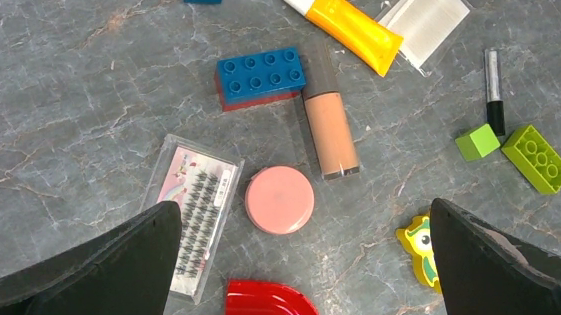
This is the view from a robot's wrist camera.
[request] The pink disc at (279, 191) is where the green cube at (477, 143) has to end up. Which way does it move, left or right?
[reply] left
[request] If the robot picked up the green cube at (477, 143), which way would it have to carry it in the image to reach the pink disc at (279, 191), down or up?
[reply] down
